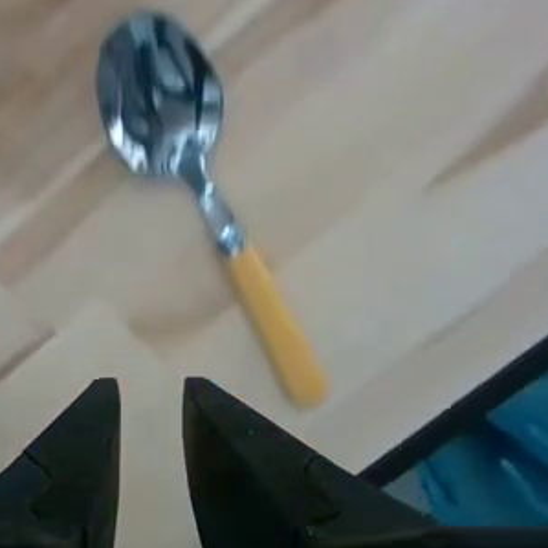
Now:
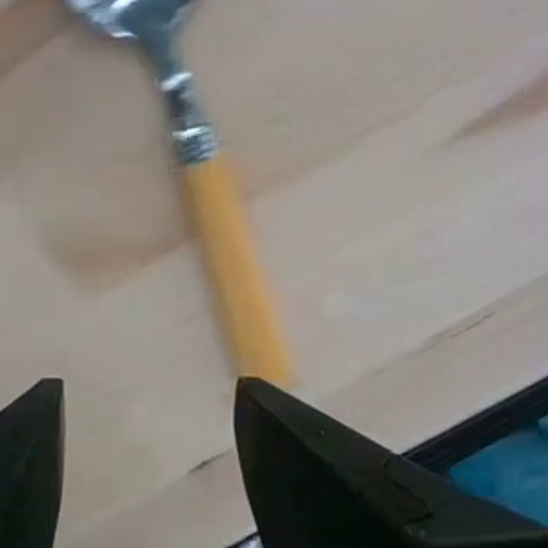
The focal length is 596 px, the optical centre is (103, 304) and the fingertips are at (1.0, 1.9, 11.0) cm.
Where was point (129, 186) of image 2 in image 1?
[185, 275]
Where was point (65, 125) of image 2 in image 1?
[132, 243]
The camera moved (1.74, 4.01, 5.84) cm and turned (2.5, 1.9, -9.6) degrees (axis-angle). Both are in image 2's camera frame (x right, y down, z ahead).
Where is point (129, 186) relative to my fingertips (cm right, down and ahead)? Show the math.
Match in image 1: (185, 275)
Lens distortion: small
With the camera's turn undone = (185, 275) rotated by (-2.5, -1.9, 9.6) degrees = (166, 313)
Disparity in y = 313 - 186 = 127 px
Pixels from centre = 313 - 304 = 9 px
Depth = (focal length × move down - pixels from centre × move ahead) / disparity = (596 × 4.01 - 9 × 5.84) / 127 = (2389.96 - 52.56) / 127 = 2337.4 / 127 = 18.4 cm
Right of the camera = (x - centre x) × depth / focal length = (129 - 103) × 18.4 / 596 = 0.8 cm
Down from the camera = (y - centre y) × depth / focal length = (186 - 304) × 18.4 / 596 = -3.6 cm
From the fingertips = (right, down, depth) - fingertips = (0.8, -3.6, 18.4) - (1.0, 1.9, 11.0) = (-0.2, -5.5, 7.4) cm
If I closed now, would that point be between the fingertips? no
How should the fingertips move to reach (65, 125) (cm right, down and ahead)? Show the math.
Match in image 1: (132, 243)
Lens distortion: small
With the camera's turn undone = (132, 243) rotated by (-2.5, -1.9, 9.6) degrees = (120, 273)
Disparity in y = 273 - 125 = 148 px
Pixels from centre = 273 - 304 = -31 px
Depth = (focal length × move down - pixels from centre × move ahead) / disparity = (596 × 4.01 - (-31) × 5.84) / 148 = (2389.96 - (-181.04)) / 148 = 2571 / 148 = 17.4 cm
Right of the camera = (x - centre x) × depth / focal length = (65 - 103) × 17.4 / 596 = -1.1 cm
Down from the camera = (y - centre y) × depth / focal length = (125 - 304) × 17.4 / 596 = -5.2 cm
From the fingertips = (right, down, depth) - fingertips = (-1.1, -5.2, 17.4) - (1.0, 1.9, 11.0) = (-2.1, -7.1, 6.4) cm
If I closed now, would that point be between the fingertips? no
